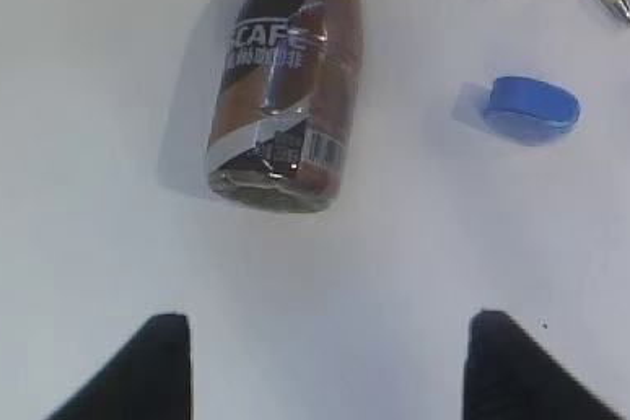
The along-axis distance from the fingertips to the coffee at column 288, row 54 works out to 9 in.
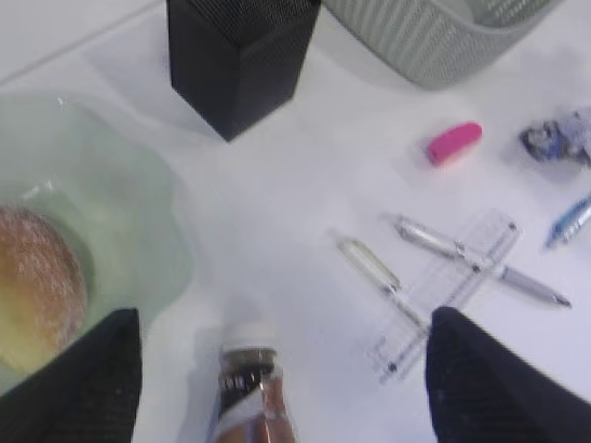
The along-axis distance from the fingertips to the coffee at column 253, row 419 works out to 5 in.
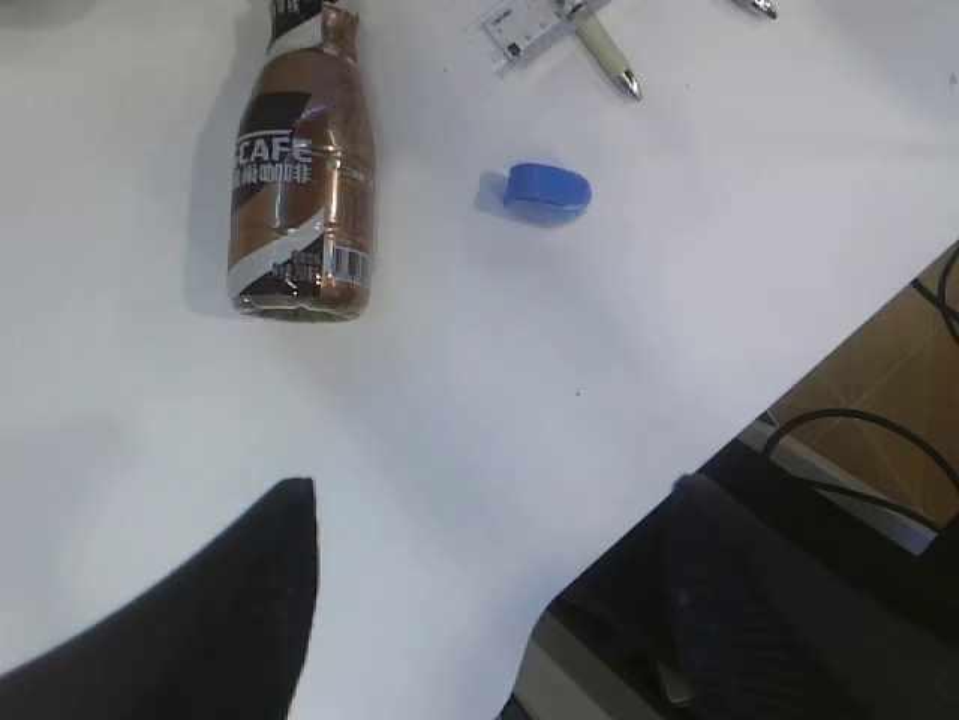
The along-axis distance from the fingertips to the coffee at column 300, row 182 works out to 8 in.
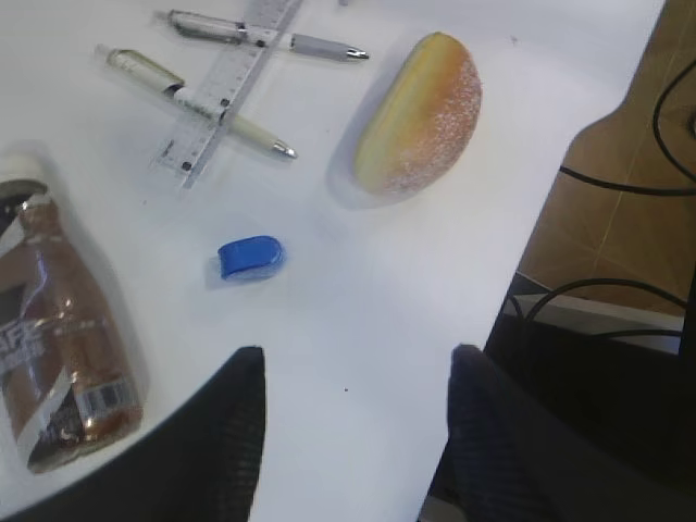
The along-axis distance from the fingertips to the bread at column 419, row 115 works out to 9 in.
